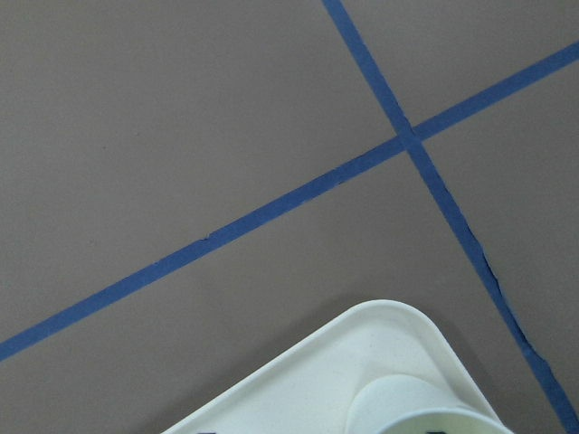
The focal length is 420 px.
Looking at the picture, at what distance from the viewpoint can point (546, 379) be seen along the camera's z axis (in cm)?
23.2

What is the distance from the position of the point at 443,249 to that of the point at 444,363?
63 millimetres

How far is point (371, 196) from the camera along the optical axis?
0.808 ft

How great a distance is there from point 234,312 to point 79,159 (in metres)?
0.133

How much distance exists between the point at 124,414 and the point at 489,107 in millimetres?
278

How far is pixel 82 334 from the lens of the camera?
24.7cm

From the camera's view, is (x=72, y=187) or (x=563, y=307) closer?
(x=563, y=307)

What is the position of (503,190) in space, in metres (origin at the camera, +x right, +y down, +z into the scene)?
(0.123, -0.017, 0.243)

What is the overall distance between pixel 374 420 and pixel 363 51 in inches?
8.16

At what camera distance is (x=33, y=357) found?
0.247 meters

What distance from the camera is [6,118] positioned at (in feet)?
0.858

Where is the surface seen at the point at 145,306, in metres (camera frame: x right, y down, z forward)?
(-0.085, 0.051, 0.247)

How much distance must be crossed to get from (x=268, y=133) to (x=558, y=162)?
170 mm

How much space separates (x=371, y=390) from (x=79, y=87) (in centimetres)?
25.0

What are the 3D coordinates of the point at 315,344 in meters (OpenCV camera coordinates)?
(0.014, 0.070, 0.235)

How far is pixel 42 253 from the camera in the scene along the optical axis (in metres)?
0.253

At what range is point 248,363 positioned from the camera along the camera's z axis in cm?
24.0

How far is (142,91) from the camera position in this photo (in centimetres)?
25.9

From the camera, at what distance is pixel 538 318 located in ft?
0.771
